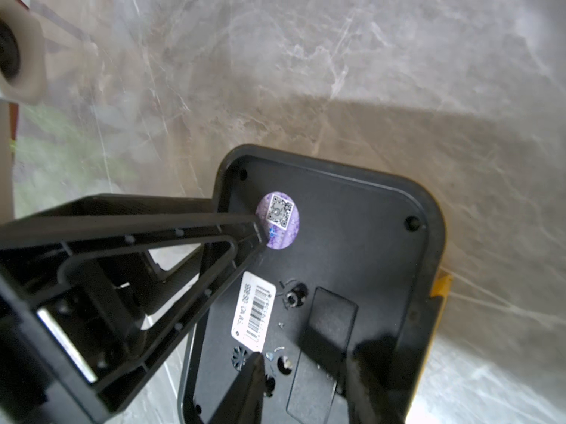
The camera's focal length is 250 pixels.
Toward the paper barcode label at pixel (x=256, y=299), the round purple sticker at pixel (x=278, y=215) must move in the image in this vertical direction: down.
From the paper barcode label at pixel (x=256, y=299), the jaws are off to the right as seen in the photo.
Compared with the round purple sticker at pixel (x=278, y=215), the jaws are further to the right in the image.
